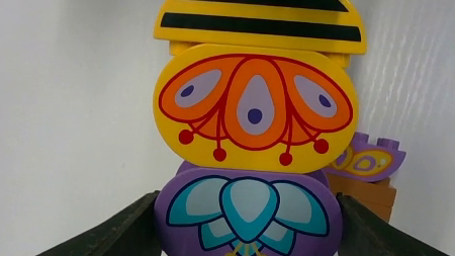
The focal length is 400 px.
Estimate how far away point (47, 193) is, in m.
0.260
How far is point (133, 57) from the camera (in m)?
0.244
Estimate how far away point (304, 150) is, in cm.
12.3
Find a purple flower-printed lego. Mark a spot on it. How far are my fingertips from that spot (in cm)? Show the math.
Where the fingertips would meet: at (249, 203), depth ≈ 14.9 cm
Purple flower-printed lego: at (269, 227), depth ≈ 13.0 cm
Forward = object depth - fingertip depth = 13.0 - 14.9 = -1.9 cm
Right of the fingertips ≈ 0.7 cm
Down from the fingertips ≈ 0.5 cm
Distance = sqrt(forward^2 + right^2 + down^2) = sqrt((-1.9)^2 + 0.7^2 + 0.5^2) = 2.1 cm
